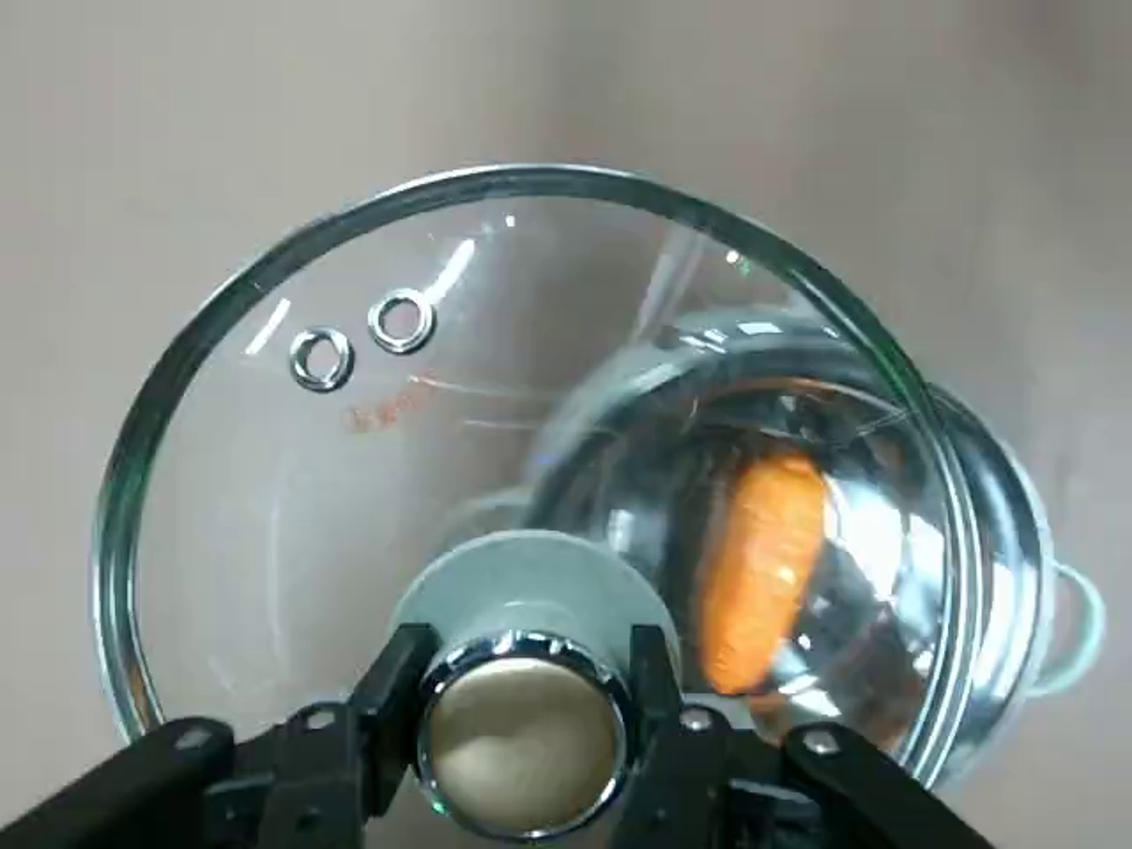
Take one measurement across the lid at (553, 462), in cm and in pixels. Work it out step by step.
Physical size ≈ 22.8 cm
Edges: (118, 437), (963, 486)
Size in pixels = √((963 - 118)² + (486 - 437)²) = 846 px
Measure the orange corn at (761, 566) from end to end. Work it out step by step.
Physical size ≈ 9.4 cm
Edges: (719, 692), (800, 454)
Size in pixels = √((800 - 719)² + (692 - 454)²) = 251 px
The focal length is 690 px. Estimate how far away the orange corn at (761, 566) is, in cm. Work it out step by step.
Distance from the camera = focal length × physical size / size in pixels = 690 × 9.4 / 251 = 25.8 cm
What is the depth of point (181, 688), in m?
0.20
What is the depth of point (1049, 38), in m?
0.39
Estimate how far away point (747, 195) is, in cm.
40.4
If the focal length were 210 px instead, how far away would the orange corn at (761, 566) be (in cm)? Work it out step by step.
Distance from the camera = focal length × physical size / size in pixels = 210 × 9.4 / 251 = 7.9 cm
